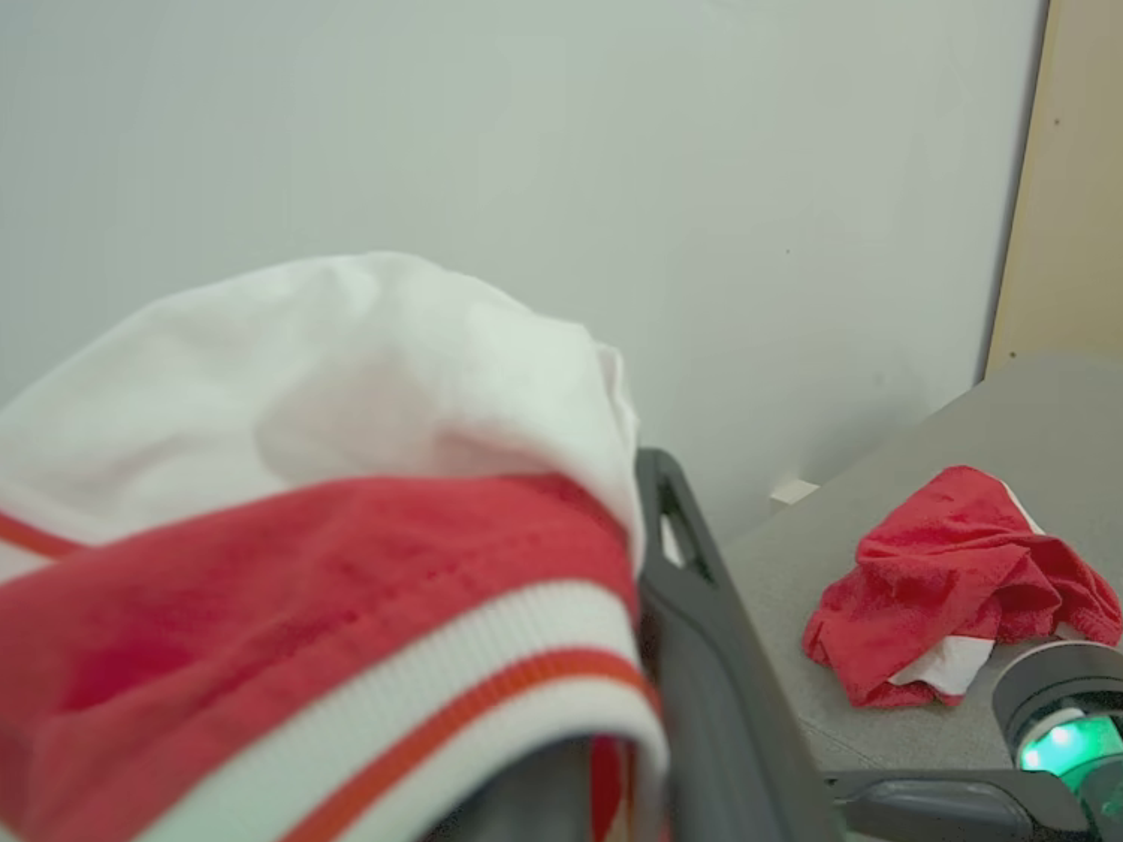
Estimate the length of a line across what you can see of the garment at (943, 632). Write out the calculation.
True size: about 17.4 cm
Edges: (864, 707), (1048, 535)
Apparent size = sqrt((1048 - 864)^2 + (707 - 535)^2) = 252 px
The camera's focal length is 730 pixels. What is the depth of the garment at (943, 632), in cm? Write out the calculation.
Depth = focal length * true size / apparent size = 730 * 17.4 / 252 = 50.4 cm
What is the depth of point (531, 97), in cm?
67.0
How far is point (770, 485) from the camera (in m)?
1.13
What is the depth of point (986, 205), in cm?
144.5
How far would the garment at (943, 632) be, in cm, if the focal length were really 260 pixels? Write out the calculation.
Depth = focal length * true size / apparent size = 260 * 17.4 / 252 = 18.0 cm
